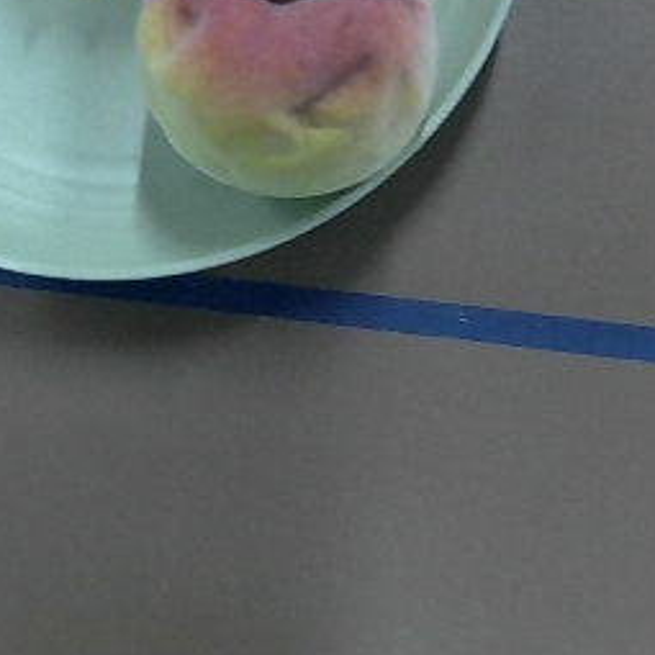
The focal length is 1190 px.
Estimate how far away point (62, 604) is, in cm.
33.9
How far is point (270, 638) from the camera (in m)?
0.336
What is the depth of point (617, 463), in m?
0.336
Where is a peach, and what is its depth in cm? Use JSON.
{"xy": [288, 98], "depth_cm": 27.6}
